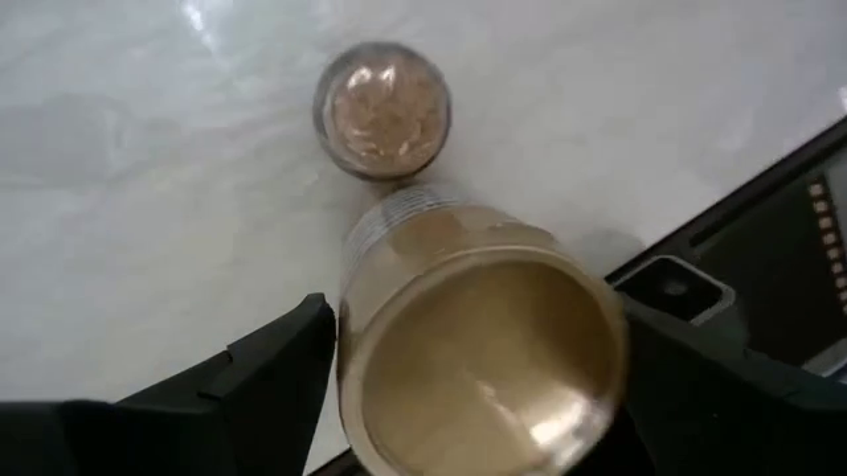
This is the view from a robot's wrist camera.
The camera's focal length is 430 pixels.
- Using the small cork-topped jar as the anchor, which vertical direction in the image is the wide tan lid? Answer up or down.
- Down
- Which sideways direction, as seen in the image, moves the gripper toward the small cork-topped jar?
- Left
